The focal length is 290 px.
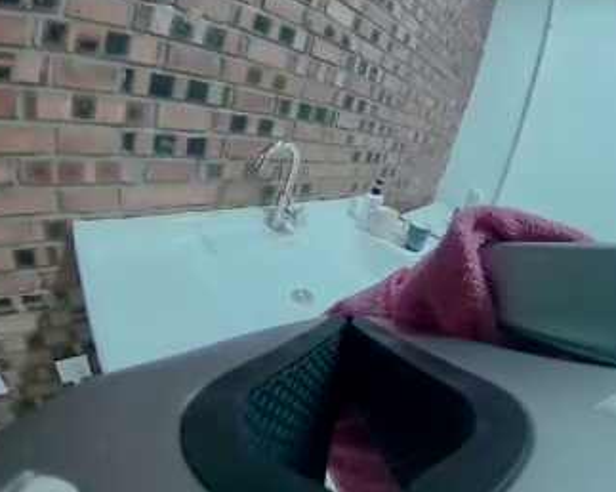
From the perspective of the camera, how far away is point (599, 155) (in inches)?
40.21

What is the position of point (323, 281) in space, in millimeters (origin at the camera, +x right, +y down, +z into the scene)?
(37, 89, 724)

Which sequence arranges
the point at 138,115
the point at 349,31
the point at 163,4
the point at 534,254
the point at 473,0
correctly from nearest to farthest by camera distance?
1. the point at 534,254
2. the point at 163,4
3. the point at 138,115
4. the point at 349,31
5. the point at 473,0

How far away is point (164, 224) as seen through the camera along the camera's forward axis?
631 mm

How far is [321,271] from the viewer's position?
0.750m

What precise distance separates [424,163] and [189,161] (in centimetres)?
123.9

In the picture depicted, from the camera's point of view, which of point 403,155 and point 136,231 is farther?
point 403,155

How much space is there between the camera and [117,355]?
0.396 m

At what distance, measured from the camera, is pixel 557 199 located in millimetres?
1246

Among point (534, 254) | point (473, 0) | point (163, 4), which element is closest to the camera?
point (534, 254)

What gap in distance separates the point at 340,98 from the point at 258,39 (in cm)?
34.0

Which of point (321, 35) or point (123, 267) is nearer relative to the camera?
point (123, 267)

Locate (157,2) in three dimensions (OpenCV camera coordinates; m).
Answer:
(-0.290, -0.417, 0.378)

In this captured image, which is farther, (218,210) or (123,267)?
(218,210)

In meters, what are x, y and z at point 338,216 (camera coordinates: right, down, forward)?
(0.108, -0.104, 1.014)

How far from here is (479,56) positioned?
4.239 ft

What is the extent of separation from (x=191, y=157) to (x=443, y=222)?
1230 millimetres

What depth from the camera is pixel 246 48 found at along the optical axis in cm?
53.6

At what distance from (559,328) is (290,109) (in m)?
0.762

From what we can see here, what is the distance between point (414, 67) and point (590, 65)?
1112mm

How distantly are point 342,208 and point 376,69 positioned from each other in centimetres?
51.6

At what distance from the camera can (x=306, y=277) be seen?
28.03 inches

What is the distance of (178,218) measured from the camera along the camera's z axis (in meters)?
0.660
